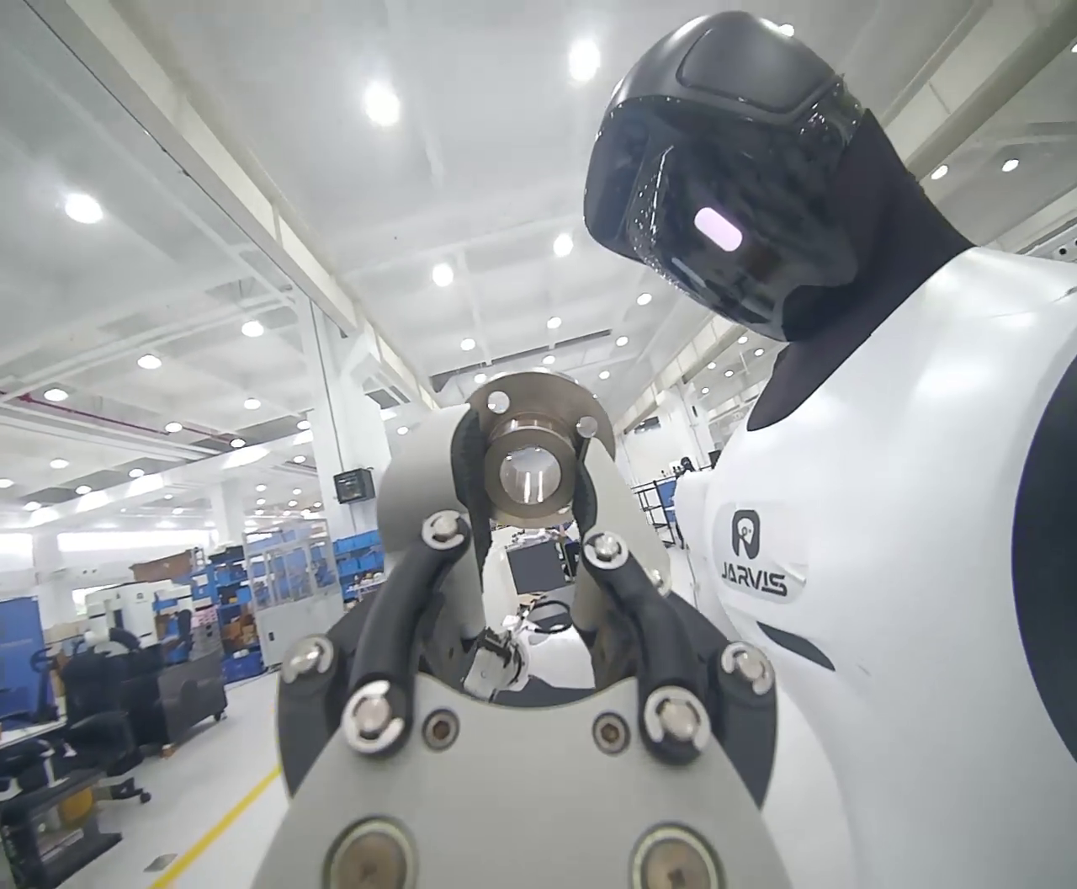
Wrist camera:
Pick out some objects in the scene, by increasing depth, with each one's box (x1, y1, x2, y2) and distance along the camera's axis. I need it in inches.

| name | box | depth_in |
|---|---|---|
| white humanoid robot | [586, 13, 1077, 889] | 6.9 |
| blue storage bin | [223, 648, 265, 684] | 189.9 |
| black wall-mounted box | [333, 468, 375, 503] | 231.0 |

